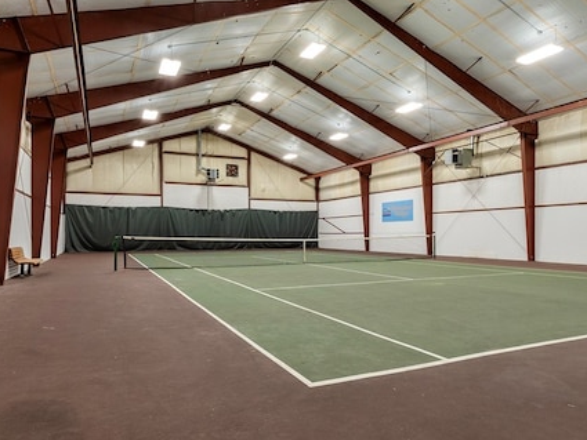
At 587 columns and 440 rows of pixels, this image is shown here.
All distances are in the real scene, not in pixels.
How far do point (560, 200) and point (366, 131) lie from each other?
29.7ft

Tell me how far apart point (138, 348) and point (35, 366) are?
845 mm

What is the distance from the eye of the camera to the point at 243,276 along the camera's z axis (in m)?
10.7

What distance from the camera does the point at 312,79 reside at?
1780cm

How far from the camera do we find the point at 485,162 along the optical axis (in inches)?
661

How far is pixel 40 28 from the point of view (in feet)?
27.9

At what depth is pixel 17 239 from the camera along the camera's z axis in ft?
40.8

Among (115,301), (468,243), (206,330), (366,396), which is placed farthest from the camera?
(468,243)

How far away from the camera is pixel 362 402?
2.82 meters

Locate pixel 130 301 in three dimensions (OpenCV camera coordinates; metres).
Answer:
(-2.59, 1.31, 7.17)

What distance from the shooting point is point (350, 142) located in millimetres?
22284

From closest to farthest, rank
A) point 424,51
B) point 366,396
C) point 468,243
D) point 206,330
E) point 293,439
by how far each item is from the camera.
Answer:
point 293,439, point 366,396, point 206,330, point 424,51, point 468,243

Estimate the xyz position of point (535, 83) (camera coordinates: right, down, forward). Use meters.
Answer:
(7.51, -4.24, 13.08)

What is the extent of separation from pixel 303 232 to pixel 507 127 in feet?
52.7

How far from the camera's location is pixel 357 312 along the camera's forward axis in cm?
589

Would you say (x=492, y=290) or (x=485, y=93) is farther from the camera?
(x=485, y=93)

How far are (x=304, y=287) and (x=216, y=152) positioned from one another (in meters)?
19.6

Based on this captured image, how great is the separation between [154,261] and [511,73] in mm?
13904

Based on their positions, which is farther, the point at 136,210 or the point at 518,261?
the point at 136,210

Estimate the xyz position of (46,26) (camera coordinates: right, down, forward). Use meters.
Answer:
(-4.55, -3.58, 8.52)

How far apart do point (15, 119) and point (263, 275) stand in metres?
6.09

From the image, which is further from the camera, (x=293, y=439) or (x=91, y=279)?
(x=91, y=279)

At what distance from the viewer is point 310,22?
1402 cm
